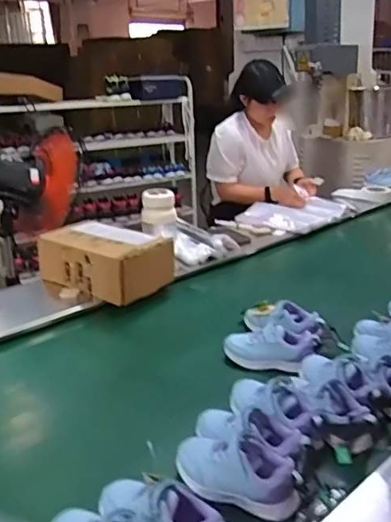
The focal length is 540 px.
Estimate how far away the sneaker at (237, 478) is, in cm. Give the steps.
Edge pixels: (176, 454), (300, 497)
Actual span across the line of sight ≈ 18.2 cm
Span in the image = √((300 - 176)² + (497 - 454)²) = 131 px
Distance from the camera = focal length · actual span / span in the image = 540 · 18.2 / 131 = 75.0 cm
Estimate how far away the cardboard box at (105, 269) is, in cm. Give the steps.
Edge pixels: (37, 248), (174, 279)
Actual span across the line of sight ≈ 37.3 cm
Span in the image = √((174 - 37)² + (279 - 248)²) = 140 px
Distance from the camera = focal length · actual span / span in the image = 540 · 37.3 / 140 = 143.9 cm
